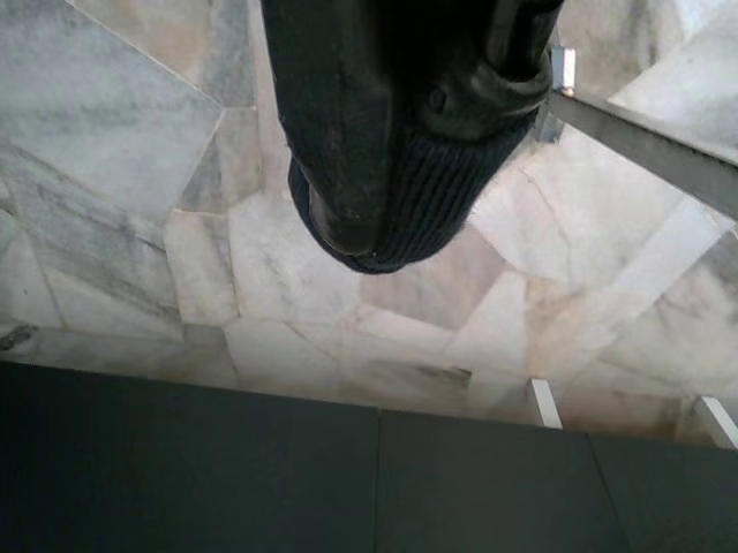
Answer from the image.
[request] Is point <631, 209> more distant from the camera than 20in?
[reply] Yes.
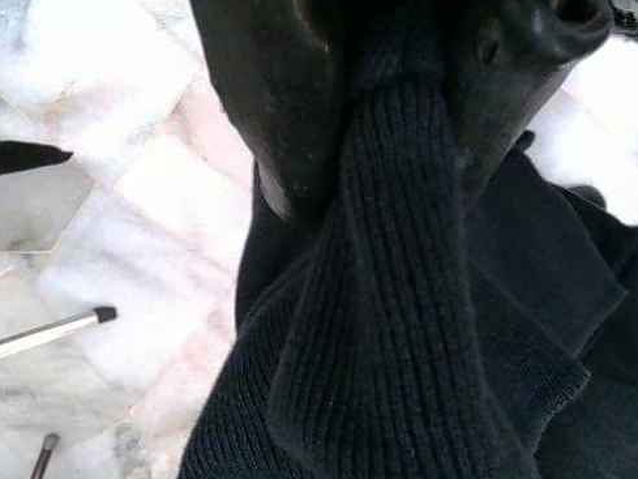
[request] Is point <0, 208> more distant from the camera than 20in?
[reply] Yes.
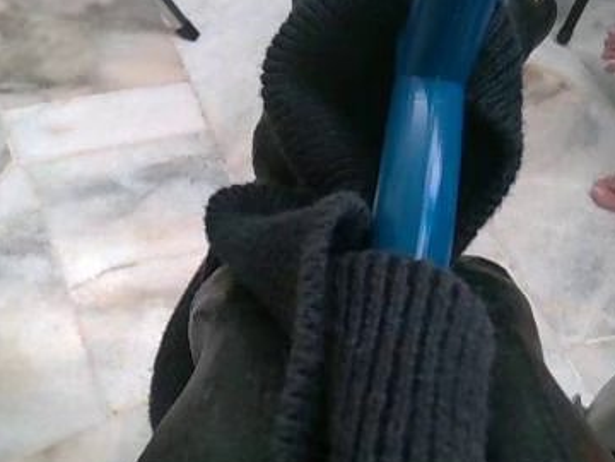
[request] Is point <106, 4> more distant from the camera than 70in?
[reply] No.
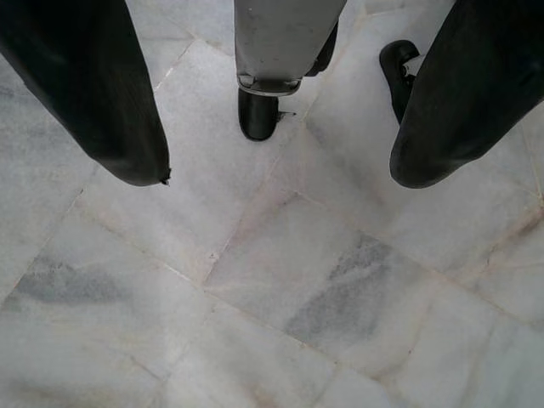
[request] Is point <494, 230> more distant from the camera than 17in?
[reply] Yes.
